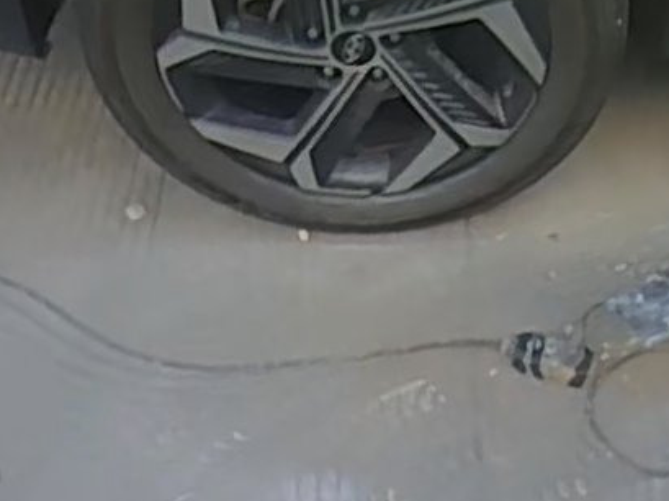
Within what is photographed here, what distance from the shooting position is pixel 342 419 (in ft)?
5.04

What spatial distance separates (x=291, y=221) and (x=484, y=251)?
29.1 cm

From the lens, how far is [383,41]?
1.49 m

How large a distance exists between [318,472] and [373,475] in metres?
0.07

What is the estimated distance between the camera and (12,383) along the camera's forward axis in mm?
1624

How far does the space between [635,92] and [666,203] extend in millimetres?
188

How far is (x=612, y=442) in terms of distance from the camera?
147.4 cm

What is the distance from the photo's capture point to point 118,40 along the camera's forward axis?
1505 mm

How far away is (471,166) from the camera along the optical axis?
5.297 ft

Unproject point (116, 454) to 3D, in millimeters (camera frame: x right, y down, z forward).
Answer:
(-288, 271, 1543)

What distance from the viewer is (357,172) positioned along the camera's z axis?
5.354 feet

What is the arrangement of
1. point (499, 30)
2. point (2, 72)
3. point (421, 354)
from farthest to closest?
1. point (2, 72)
2. point (421, 354)
3. point (499, 30)

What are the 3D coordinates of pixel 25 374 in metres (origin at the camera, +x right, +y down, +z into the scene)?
(-0.432, 0.174, 1.638)

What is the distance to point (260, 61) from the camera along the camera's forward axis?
4.972ft

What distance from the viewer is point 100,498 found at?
4.910 ft

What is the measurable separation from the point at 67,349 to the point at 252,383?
0.28 meters

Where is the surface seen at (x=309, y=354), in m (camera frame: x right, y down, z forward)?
(-0.034, 0.147, 1.618)

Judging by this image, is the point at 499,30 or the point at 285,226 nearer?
the point at 499,30

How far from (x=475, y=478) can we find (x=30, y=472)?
23.03 inches

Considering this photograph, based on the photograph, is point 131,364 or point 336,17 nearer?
point 336,17

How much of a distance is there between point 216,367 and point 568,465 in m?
0.51

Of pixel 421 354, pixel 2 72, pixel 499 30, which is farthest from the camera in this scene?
pixel 2 72

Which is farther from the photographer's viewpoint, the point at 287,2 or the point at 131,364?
the point at 131,364
